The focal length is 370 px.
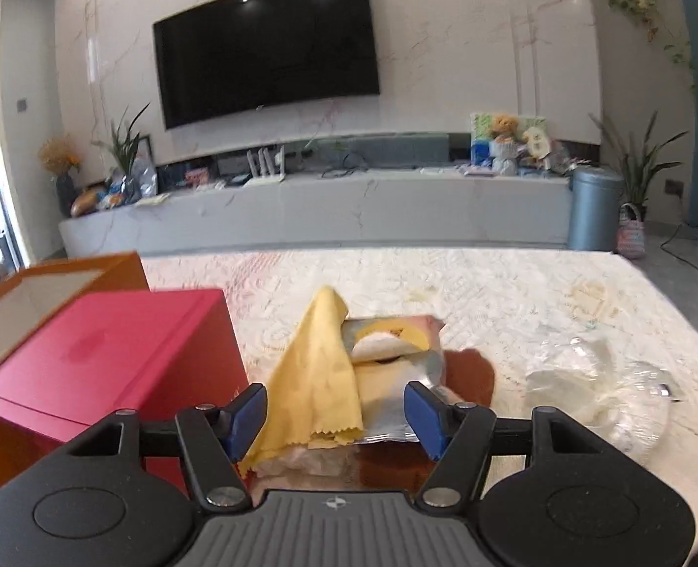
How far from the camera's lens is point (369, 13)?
133.9 centimetres

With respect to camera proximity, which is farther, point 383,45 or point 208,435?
point 383,45

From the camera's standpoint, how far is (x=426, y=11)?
137.4 cm

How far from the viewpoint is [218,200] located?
1716 millimetres

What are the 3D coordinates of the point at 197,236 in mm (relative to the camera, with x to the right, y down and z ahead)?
(-799, -258, 1823)

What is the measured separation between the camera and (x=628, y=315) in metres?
0.316

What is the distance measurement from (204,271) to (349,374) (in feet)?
1.276

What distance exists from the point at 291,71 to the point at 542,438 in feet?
5.961

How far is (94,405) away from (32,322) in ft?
1.096

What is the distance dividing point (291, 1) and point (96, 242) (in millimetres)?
1843

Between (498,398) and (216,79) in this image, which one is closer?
(498,398)

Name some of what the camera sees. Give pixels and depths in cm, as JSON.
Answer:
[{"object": "yellow cloth", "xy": [317, 368], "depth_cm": 20.1}, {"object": "white rug", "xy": [481, 289], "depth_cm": 39.1}, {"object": "silver snack packet", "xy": [393, 343], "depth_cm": 19.7}, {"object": "orange box", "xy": [39, 289], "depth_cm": 30.4}, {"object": "brown cloth", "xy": [471, 375], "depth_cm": 22.7}, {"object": "red box", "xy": [112, 363], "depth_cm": 13.0}]

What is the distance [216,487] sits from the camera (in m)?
0.060

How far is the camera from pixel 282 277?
459 millimetres

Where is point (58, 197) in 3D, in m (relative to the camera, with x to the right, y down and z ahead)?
(-2.034, -0.642, 1.941)

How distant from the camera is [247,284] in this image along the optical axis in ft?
1.485

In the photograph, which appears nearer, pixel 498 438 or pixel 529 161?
pixel 498 438

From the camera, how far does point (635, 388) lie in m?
0.163
